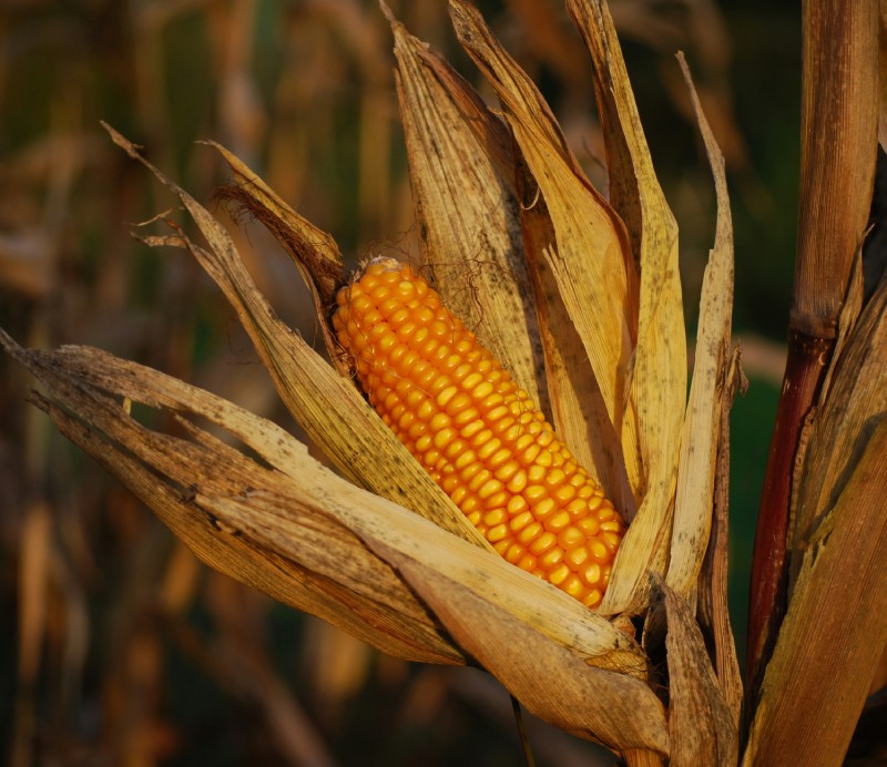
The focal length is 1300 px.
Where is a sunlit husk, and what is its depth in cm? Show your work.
Pixel: (705, 389)
Edges: (683, 61), (687, 593)
Apparent size = √((687 - 683)² + (593 - 61)²) = 532 px
Actual size ≈ 20.5 cm
Distance from the camera = focal length × actual size / apparent size = 1300 × 20.5 / 532 = 50.1 cm
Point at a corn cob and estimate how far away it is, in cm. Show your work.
Pixel: (476, 431)
Edges: (353, 282), (602, 597)
Apparent size = √((602 - 353)² + (597 - 282)²) = 402 px
Actual size ≈ 15.7 cm
Distance from the camera = focal length × actual size / apparent size = 1300 × 15.7 / 402 = 50.8 cm
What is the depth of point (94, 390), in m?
0.496
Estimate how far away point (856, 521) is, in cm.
46.4
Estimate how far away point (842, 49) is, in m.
0.470
